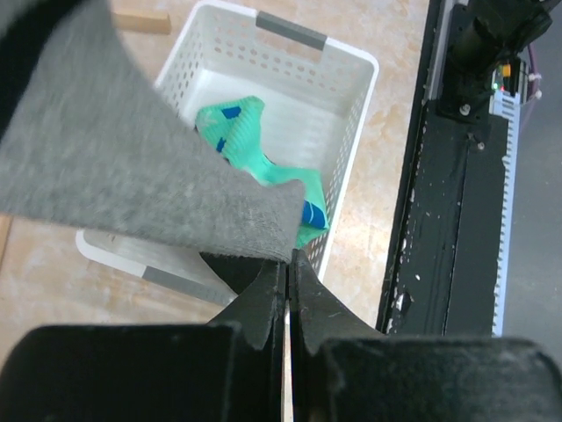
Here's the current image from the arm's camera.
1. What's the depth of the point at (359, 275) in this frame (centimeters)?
Around 41.9 cm.
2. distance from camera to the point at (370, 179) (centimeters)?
About 45.7 cm.
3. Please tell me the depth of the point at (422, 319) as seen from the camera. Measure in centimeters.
40.9 cm.
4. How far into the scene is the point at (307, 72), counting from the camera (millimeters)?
447 mm.
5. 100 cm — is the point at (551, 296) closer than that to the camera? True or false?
True.
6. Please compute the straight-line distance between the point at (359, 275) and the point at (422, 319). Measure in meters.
Close to 0.083 m.
